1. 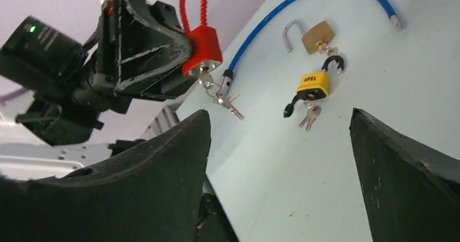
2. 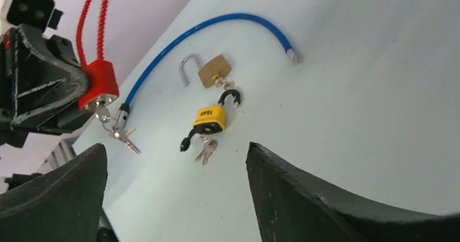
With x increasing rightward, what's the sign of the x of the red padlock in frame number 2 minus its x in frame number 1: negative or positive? Negative
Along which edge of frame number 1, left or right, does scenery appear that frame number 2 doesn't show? Left
